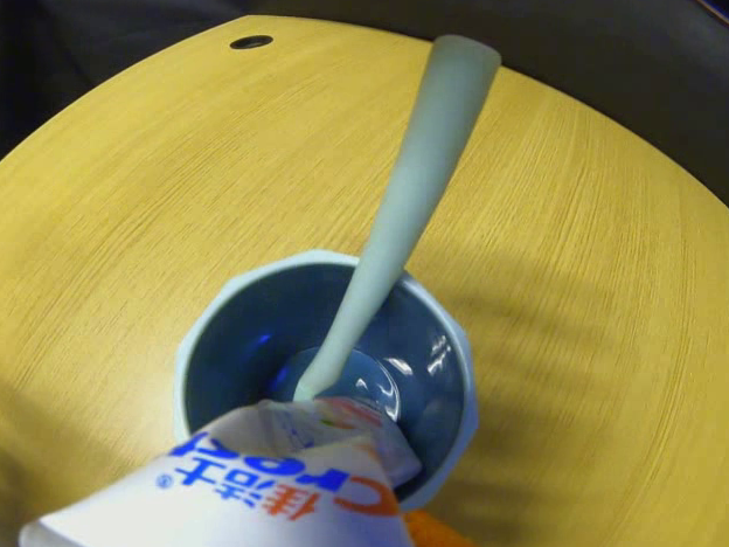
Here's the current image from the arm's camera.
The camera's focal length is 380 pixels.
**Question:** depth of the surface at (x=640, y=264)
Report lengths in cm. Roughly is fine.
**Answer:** 26 cm.

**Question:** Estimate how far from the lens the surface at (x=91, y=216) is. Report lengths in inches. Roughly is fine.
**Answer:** 9 in.

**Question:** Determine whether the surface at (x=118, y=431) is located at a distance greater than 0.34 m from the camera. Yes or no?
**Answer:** No.

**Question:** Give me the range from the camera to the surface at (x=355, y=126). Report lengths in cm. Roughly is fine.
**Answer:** 30 cm.

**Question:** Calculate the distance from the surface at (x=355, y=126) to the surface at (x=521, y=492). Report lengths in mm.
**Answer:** 326 mm.

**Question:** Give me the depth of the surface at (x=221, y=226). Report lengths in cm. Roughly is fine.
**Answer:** 24 cm.

